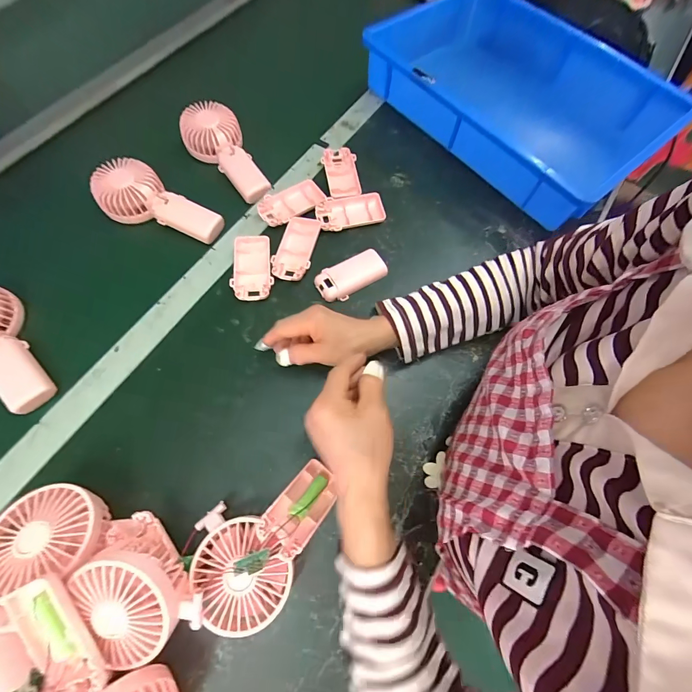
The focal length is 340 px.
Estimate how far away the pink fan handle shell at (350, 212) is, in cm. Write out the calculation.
Edge pixels: (315, 217), (382, 204)
True size: about 10.0 cm
Apparent size = sqrt((382 - 315)^2 + (217 - 204)^2) = 68 px
Depth = focal length * true size / apparent size = 340 * 10.0 / 68 = 50.0 cm
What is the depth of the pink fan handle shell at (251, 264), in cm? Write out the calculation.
Edge pixels: (251, 235), (251, 301)
True size: about 8.8 cm
Apparent size = 301 - 235 = 66 px
Depth = focal length * true size / apparent size = 340 * 8.8 / 66 = 45.3 cm
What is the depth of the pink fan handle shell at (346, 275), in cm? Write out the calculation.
Edge pixels: (320, 294), (381, 257)
True size: about 9.7 cm
Apparent size = sqrt((381 - 320)^2 + (294 - 257)^2) = 71 px
Depth = focal length * true size / apparent size = 340 * 9.7 / 71 = 46.5 cm
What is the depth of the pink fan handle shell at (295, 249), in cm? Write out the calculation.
Edge pixels: (303, 217), (285, 280)
True size: about 9.0 cm
Apparent size = sqrt((303 - 285)^2 + (280 - 217)^2) = 66 px
Depth = focal length * true size / apparent size = 340 * 9.0 / 66 = 46.4 cm
